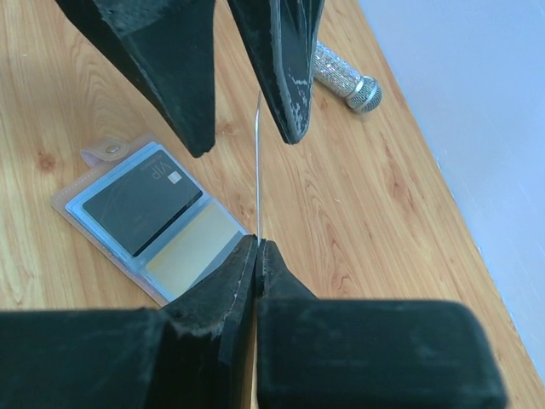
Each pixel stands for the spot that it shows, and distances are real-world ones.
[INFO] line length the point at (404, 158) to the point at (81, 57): 46.2 centimetres
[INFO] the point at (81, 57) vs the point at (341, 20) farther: the point at (341, 20)
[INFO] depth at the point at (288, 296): 8.8 centimetres
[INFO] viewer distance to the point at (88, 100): 30.3 centimetres
